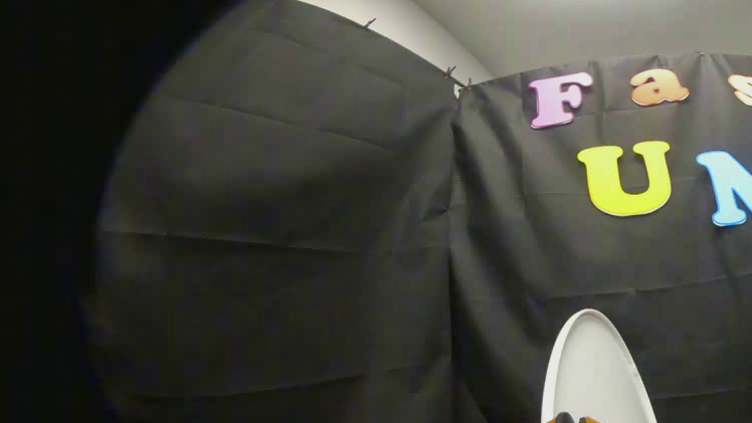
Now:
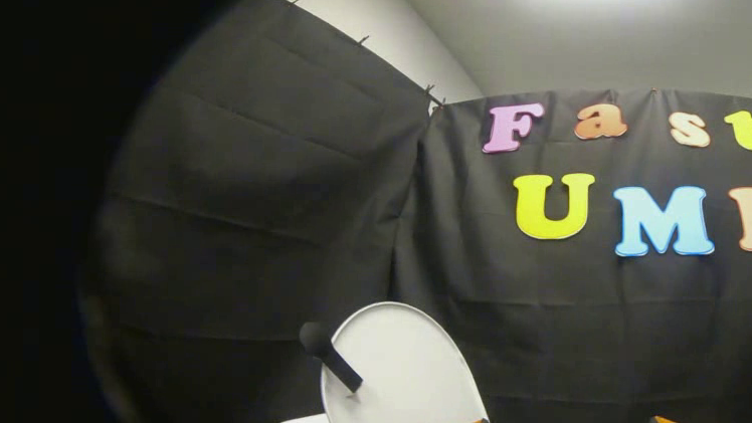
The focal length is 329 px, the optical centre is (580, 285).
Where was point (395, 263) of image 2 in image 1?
[453, 265]
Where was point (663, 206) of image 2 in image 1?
[750, 169]
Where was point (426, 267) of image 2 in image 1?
[492, 265]
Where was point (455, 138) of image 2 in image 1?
[496, 116]
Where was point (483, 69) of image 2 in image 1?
[491, 53]
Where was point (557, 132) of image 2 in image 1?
[612, 100]
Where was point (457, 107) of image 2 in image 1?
[488, 85]
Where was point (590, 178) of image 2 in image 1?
[664, 145]
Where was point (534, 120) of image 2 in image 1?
[583, 89]
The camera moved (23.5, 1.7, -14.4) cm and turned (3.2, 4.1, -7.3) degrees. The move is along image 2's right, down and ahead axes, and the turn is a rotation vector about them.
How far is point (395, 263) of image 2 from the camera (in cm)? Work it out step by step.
Same point in image 1: (453, 265)
Lens distortion: too large to triangulate
Estimated depth ≈ 112.8 cm
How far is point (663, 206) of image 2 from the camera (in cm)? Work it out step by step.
Same point in image 1: (750, 169)
Lens distortion: too large to triangulate
Estimated depth ≈ 112.8 cm
